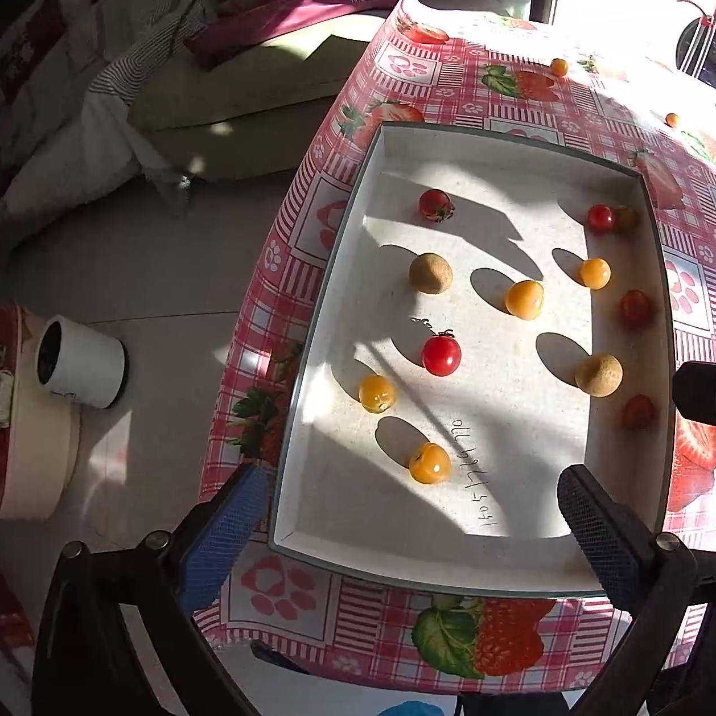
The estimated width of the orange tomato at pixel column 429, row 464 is 2.1 centimetres.
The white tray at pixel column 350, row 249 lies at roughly 21.8 centimetres from the camera.
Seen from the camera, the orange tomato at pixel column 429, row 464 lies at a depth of 17.5 centimetres.
